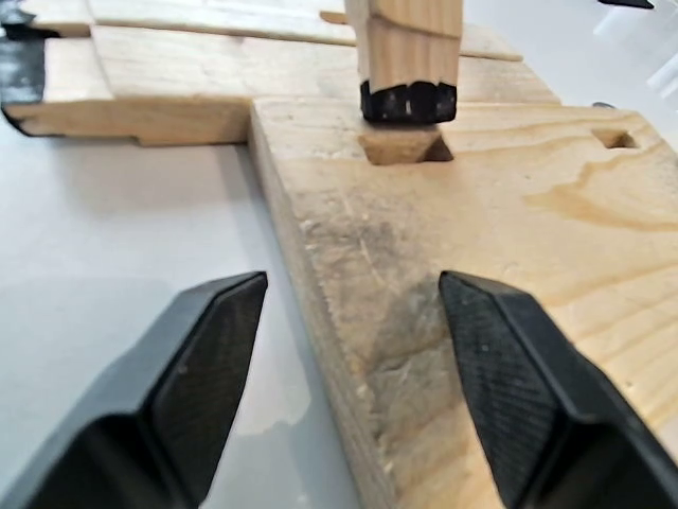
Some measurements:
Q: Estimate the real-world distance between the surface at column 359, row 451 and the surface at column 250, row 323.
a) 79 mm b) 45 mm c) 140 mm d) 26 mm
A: b
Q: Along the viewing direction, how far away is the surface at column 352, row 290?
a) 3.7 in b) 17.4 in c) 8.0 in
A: a
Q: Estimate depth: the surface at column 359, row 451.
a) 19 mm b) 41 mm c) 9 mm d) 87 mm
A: d
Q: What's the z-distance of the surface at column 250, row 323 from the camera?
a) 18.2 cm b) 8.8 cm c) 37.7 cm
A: b
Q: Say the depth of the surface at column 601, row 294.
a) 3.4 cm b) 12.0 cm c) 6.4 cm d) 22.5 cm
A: b
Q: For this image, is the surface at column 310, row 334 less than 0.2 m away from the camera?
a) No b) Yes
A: b
